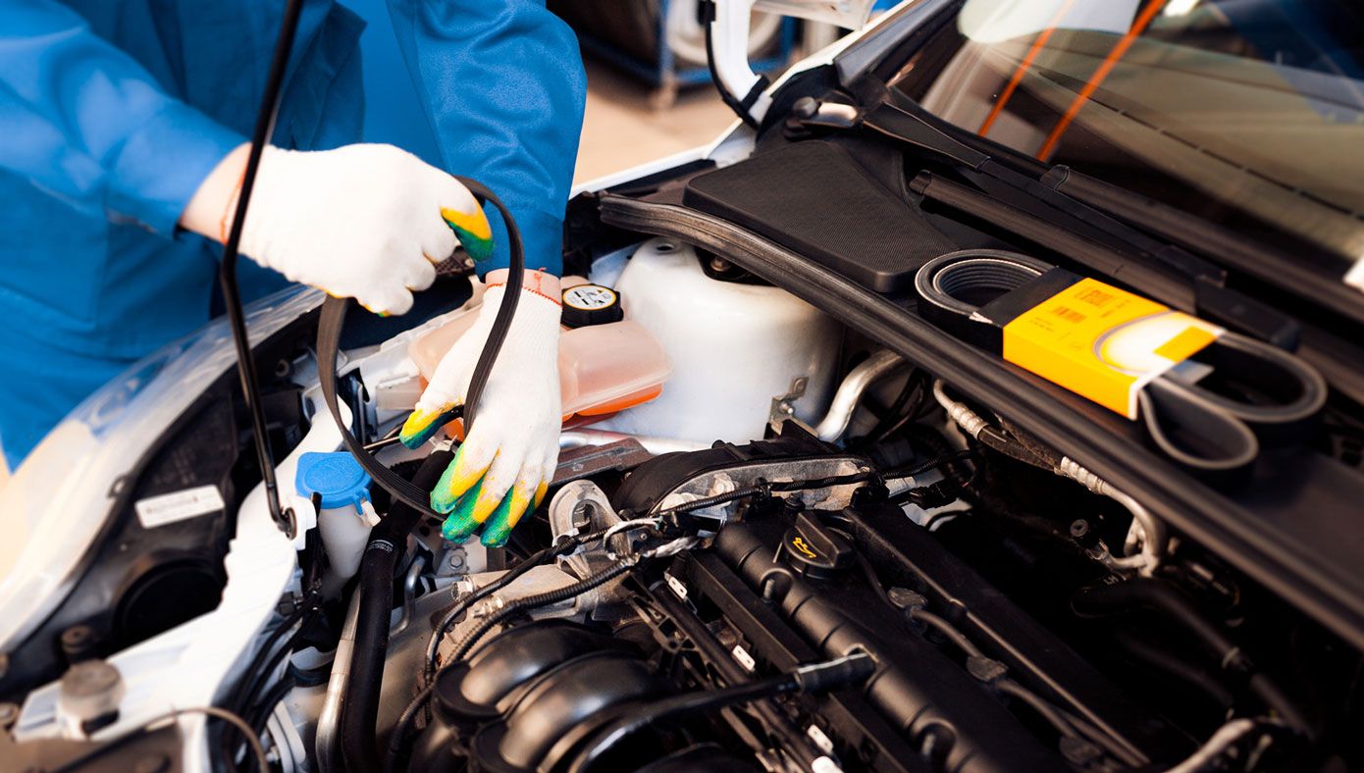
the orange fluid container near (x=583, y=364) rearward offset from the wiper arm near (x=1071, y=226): 0.14 m
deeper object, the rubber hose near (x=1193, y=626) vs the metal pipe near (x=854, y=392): the metal pipe
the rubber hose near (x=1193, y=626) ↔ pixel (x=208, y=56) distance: 0.79 m
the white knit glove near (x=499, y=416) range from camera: 0.90 m
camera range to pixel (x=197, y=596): 0.76 m
